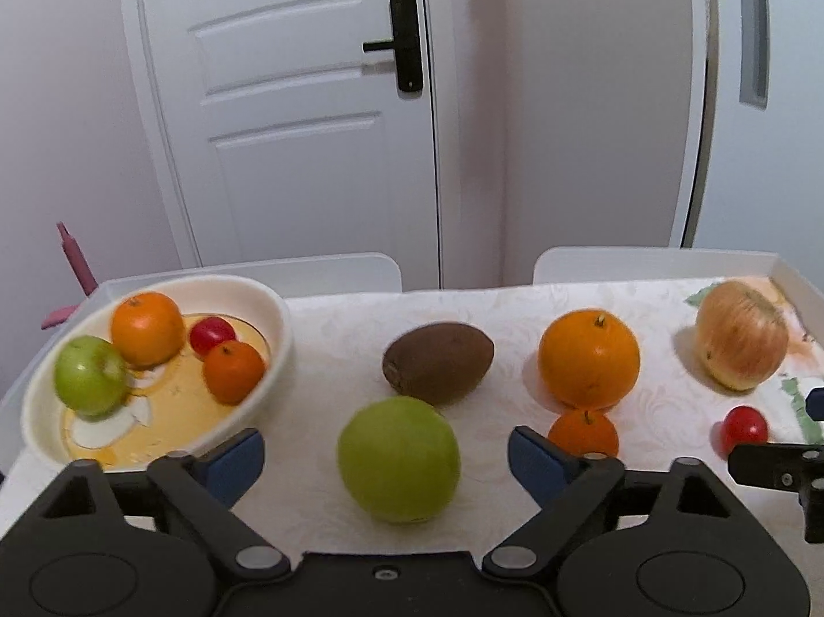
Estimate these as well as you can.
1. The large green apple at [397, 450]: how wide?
0.050m.
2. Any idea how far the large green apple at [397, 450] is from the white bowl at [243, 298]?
0.201m.
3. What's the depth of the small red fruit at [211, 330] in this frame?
0.277m.
